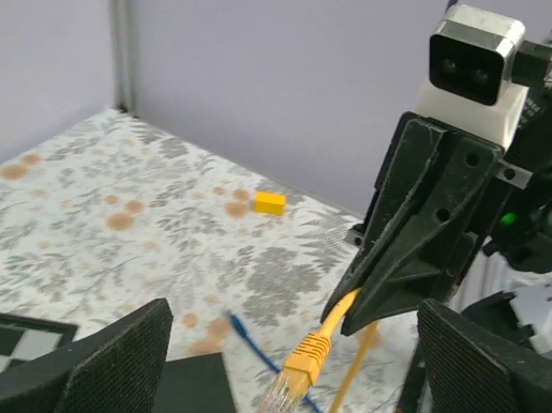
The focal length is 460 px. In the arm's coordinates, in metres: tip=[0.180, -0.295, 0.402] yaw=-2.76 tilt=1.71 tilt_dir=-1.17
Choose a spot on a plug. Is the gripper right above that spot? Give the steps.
Plug: pixel (297, 382)
Going straight down, the gripper lands at: (272, 382)
Offset right in the picture ~ 0.010 m
Offset up in the picture ~ 0.000 m
Picture right, in the arm's axes = (cos(yaw), sin(yaw)) = (cos(-2.76), sin(-2.76)) = (-0.928, -0.372)
Picture up, in the arm's axes = (-sin(yaw), cos(yaw)) = (0.372, -0.928)
Move = offset right * picture right + offset up * picture up = 0.010 * (-0.928, -0.372) + 0.000 * (0.372, -0.928) = (-0.009, -0.004) m
Target = tip + move = (0.180, -0.295) + (-0.009, -0.004) = (0.171, -0.299) m
Distance to move = sqrt((-0.009)**2 + (-0.004)**2) = 0.010 m
Lined up (within 0.02 m)? 0.010 < 0.02, so yes
